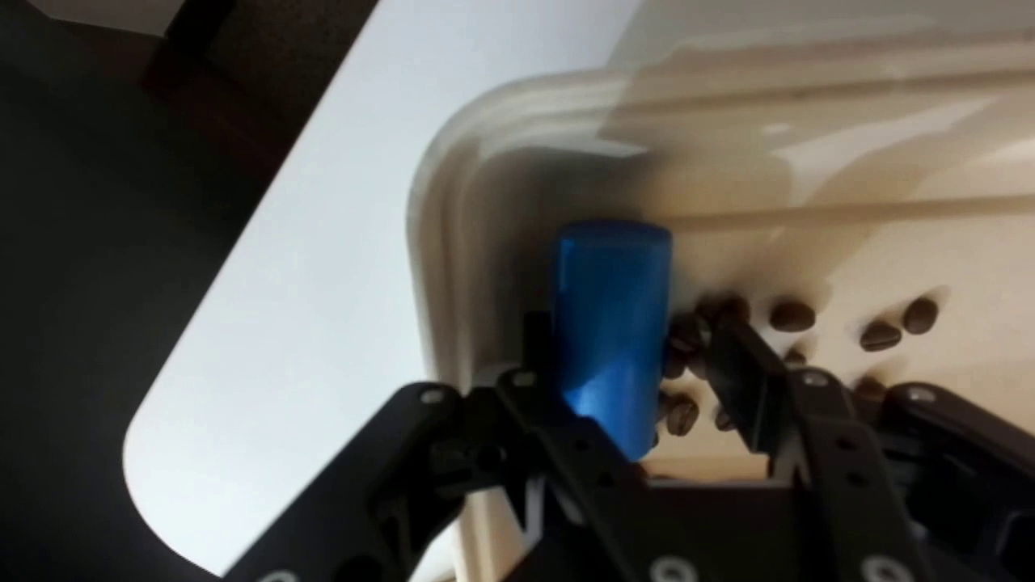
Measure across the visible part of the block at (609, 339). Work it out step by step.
Actual size ≈ 2.8 cm
Edge pixels: (555, 336), (664, 343)
Apparent size = √((664 − 555)² + (343 − 336)²) = 109 px
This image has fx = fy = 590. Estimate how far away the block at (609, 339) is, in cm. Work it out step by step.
Depth = focal length × actual size ÷ apparent size = 590 × 2.8 ÷ 109 = 15.2 cm
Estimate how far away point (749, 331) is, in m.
0.151
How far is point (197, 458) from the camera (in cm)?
20.0
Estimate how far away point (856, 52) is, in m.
0.148
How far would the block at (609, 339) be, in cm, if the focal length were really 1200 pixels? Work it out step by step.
Depth = focal length × actual size ÷ apparent size = 1200 × 2.8 ÷ 109 = 30.8 cm
